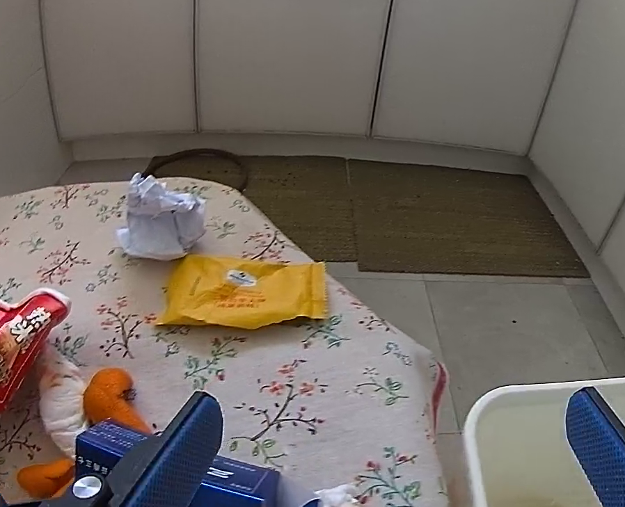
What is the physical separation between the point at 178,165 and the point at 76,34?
423 mm

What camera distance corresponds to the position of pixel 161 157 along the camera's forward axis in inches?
39.98

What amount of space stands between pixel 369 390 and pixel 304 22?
0.76 meters

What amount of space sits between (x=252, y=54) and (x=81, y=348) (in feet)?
2.40

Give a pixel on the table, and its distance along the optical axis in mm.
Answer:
[299, 374], 285 mm

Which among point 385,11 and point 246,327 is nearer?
point 246,327

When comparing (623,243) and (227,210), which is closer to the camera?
(227,210)

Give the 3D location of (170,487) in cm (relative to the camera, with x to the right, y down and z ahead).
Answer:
(-3.3, 4.8, 7.8)

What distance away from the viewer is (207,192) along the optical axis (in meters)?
0.45

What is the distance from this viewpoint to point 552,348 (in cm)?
61.5

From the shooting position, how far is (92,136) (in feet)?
3.15

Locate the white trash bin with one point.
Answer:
(487,444)

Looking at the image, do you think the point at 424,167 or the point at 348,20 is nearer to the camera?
the point at 348,20

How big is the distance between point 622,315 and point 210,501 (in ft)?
2.51

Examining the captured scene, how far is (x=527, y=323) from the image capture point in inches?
25.86

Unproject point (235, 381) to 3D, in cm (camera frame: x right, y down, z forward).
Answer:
(-5.4, 8.5, 28.0)

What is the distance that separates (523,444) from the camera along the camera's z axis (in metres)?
0.30

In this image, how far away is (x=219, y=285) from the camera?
0.33 meters

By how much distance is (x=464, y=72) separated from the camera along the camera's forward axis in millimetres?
839
